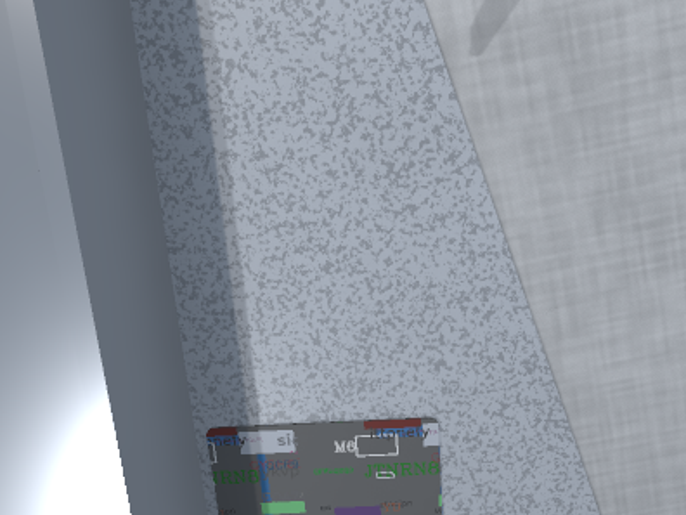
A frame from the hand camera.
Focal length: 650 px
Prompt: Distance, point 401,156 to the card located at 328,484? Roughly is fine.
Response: 126 mm.

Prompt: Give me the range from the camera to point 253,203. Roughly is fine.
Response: 222 mm.

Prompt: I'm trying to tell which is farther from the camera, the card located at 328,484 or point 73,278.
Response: The card located at 328,484.

